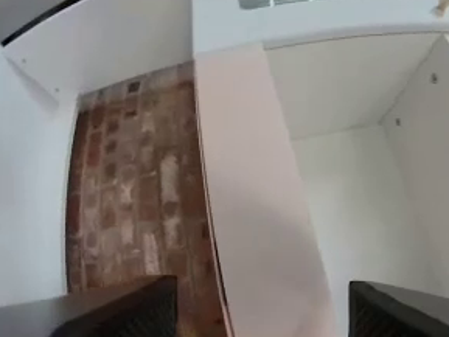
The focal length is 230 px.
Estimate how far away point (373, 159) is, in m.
0.440
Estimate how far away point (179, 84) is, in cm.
62.7
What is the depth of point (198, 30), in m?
0.239
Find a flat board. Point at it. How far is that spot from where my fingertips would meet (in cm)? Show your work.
Where the fingertips would meet: pixel (245, 280), depth ≈ 10.7 cm
Flat board: pixel (263, 243), depth ≈ 16.0 cm
Forward = object depth - fingertip depth = 16.0 - 10.7 = 5.3 cm
Right of the fingertips ≈ 0.9 cm
Down from the fingertips ≈ -0.2 cm
Straight-line distance = √(forward² + right² + down²) = √(5.3² + 0.9² + (-0.2)²) = 5.4 cm
